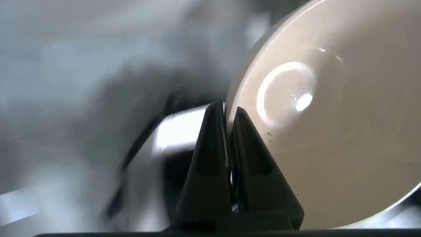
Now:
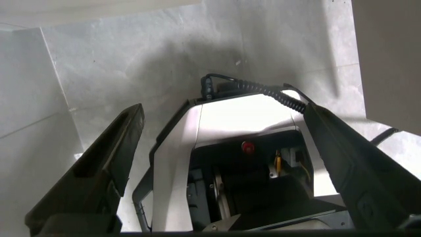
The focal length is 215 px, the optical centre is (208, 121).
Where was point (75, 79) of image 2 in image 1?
[22, 103]
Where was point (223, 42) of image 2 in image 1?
[176, 65]
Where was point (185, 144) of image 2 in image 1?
[158, 154]
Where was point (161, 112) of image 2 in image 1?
[120, 132]
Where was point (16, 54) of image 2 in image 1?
out of view
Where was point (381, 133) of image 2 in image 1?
hidden
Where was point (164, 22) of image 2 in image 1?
[121, 47]
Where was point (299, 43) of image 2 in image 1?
[236, 66]
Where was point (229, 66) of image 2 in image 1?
[182, 86]
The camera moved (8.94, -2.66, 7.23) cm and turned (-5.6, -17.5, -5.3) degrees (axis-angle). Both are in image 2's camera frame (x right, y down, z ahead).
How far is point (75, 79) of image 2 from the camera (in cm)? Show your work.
Same point in image 1: (22, 103)
Lens distortion: small
Without the rotation = (22, 103) rotated by (5.6, 17.5, 5.3) degrees = (116, 75)
Shift in x = 116 - 75 = 41 px
Pixels from centre = 116 - 208 = -92 px
Depth = (focal length × move right - pixels from centre × move ahead) / shift = (215 × 8.94 - (-92) × 7.23) / 41 = (1922.1 - (-665.16)) / 41 = 2587.26 / 41 = 63.1 cm
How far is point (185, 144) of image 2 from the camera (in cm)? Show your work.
Same point in image 1: (158, 154)
Lens distortion: small
Without the rotation = (158, 154) rotated by (5.6, 17.5, 5.3) degrees = (223, 130)
Shift in x = 223 - 185 = 38 px
Pixels from centre = 223 - 208 = 15 px
Depth = (focal length × move right - pixels from centre × move ahead) / shift = (215 × 8.94 - 15 × 7.23) / 38 = (1922.1 - 108.45) / 38 = 1813.65 / 38 = 47.7 cm
